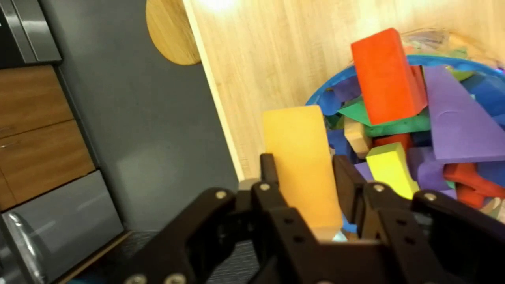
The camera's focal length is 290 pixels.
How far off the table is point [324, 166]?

Its height is 0.428 meters.

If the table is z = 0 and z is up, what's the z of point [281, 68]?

Its height is 0.000 meters.

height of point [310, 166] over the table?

Its height is 0.431 meters.

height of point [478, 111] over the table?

It's 0.215 meters up.

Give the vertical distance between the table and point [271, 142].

It's 0.430 meters up.

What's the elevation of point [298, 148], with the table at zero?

It's 0.426 meters up.

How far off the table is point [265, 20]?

It's 0.000 meters up.

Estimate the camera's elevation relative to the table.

It's 0.586 meters up.

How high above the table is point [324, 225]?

It's 0.448 meters up.

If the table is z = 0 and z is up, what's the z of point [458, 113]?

It's 0.211 meters up.

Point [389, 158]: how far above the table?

It's 0.285 meters up.

